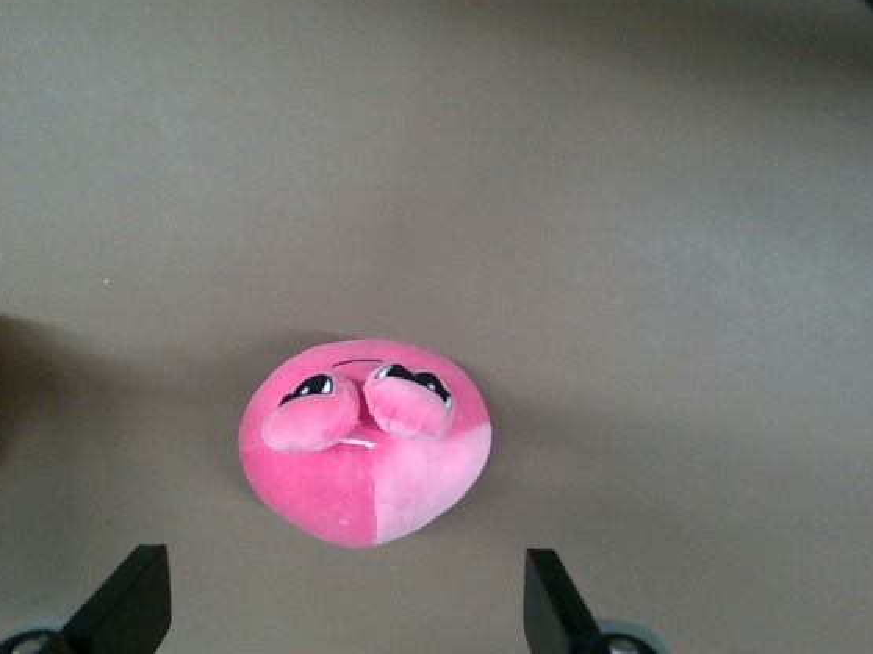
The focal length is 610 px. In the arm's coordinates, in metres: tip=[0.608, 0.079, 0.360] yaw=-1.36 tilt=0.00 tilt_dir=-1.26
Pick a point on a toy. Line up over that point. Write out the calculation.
Toy: pixel (366, 445)
Going straight down, the gripper lands at: (371, 409)
Gap right in the picture ≈ -0.004 m
Gap up in the picture ≈ -0.029 m
Picture right, in the arm's axes = (cos(yaw), sin(yaw)) = (cos(-1.36), sin(-1.36)) = (0.209, -0.978)
Picture up, in the arm's axes = (-sin(yaw), cos(yaw)) = (0.978, 0.209)
Move = gap right * picture right + gap up * picture up = -0.004 * (0.209, -0.978) + (-0.029) * (0.978, 0.209) = (-0.029, -0.002) m
Target = tip + move = (0.608, 0.079) + (-0.029, -0.002) = (0.579, 0.077) m
Length of the move = sqrt((-0.029)^2 + (-0.002)^2) = 0.029 m
Lined up to begin with (within 0.02 m)? 0.029 >= 0.02, so no
